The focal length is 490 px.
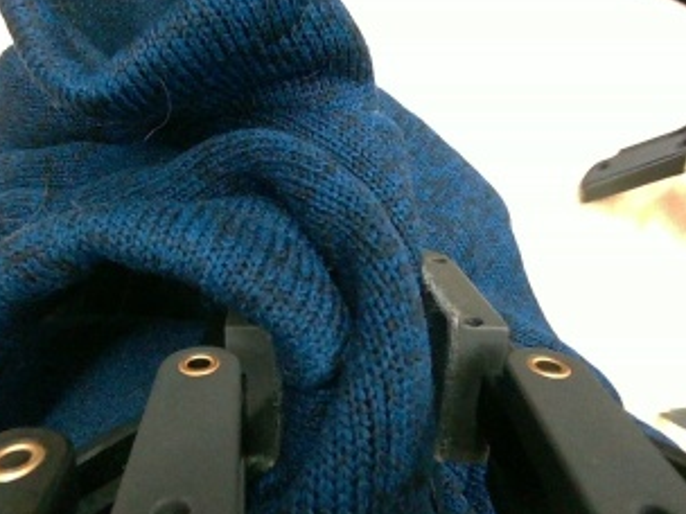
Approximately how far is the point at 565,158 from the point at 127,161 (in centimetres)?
20.7

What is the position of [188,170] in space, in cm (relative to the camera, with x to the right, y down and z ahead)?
(-2.7, -1.5, 8.4)

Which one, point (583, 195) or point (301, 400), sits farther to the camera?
point (583, 195)

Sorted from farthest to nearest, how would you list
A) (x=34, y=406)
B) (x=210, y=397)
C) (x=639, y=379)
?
(x=639, y=379)
(x=34, y=406)
(x=210, y=397)

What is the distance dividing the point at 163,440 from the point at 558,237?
0.661 ft

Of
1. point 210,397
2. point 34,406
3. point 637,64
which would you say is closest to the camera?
point 210,397

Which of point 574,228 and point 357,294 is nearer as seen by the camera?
point 357,294

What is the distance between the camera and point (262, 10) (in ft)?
0.25

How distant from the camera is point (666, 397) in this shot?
20.5cm

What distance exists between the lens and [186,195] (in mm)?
84

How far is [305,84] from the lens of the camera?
88 mm

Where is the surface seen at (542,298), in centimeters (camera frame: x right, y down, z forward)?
(8.1, 1.7, 20.7)

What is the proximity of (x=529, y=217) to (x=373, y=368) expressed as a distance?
0.549ft

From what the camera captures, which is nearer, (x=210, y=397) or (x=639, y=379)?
(x=210, y=397)

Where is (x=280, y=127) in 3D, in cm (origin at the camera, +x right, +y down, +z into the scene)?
(-1.1, -2.3, 8.7)

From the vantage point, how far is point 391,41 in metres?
0.23

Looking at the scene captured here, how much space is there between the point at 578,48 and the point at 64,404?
0.28 meters

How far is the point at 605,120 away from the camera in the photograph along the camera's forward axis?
252 mm

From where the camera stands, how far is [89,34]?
0.280ft

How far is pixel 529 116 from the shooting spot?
0.24m

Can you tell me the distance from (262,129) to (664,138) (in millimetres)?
191

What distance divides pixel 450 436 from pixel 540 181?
17.5 centimetres

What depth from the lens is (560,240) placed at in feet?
0.72
